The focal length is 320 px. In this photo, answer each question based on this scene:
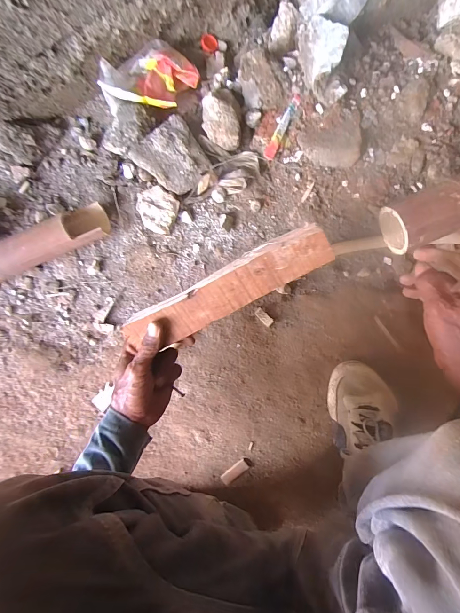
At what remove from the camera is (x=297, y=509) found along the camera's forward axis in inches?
20.76

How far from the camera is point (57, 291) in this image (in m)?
0.571

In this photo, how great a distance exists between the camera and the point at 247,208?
0.531 m

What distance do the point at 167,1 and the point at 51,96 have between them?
228mm

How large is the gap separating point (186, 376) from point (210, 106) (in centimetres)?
43.2

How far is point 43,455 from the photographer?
1.859ft

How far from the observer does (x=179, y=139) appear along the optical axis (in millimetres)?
494

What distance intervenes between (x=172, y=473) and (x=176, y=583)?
351mm

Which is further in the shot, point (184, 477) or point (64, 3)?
point (184, 477)

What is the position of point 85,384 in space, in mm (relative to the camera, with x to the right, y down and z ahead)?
(-255, 138, 560)

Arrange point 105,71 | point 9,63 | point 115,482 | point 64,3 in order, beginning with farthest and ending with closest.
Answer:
point 105,71 > point 9,63 > point 64,3 > point 115,482

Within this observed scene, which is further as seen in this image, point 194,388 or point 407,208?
point 194,388

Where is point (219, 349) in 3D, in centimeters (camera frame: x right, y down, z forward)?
(-1.8, 7.5, 54.3)

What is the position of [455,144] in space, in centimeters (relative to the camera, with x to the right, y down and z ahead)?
(33.7, -24.3, 47.5)

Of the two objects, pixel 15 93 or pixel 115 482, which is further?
pixel 15 93

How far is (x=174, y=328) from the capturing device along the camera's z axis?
38.7 cm

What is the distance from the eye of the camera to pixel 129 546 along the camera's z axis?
199 mm

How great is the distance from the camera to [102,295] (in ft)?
1.872

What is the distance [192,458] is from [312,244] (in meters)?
0.422

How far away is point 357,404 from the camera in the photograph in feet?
1.562

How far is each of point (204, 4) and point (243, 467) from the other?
739 millimetres

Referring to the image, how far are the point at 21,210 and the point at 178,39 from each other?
1.293 ft

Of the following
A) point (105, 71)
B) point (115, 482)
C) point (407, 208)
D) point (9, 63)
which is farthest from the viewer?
point (105, 71)
